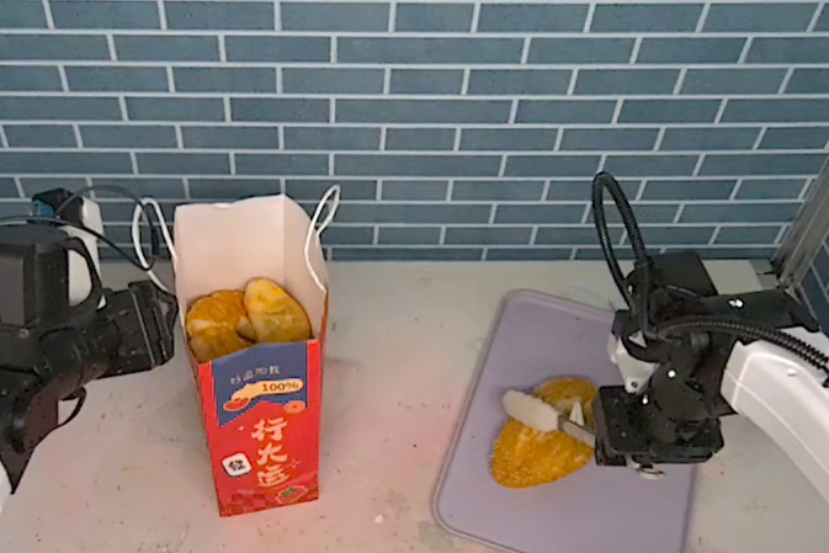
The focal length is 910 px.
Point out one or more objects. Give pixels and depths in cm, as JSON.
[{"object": "red white paper bag", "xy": [248, 278], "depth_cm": 102.1}, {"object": "braided wreath bread", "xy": [212, 333], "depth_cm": 97.1}, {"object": "long yellow bread stick", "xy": [270, 314], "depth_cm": 98.7}]
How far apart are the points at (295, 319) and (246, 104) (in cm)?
28.6
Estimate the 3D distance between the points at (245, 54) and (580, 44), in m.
0.38
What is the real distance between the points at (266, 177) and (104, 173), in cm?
21.0
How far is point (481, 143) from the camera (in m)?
1.13
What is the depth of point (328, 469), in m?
1.04
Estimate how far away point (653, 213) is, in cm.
121.7
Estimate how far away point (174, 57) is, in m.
1.05
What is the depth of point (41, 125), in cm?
111.6
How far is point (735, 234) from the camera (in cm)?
125.2
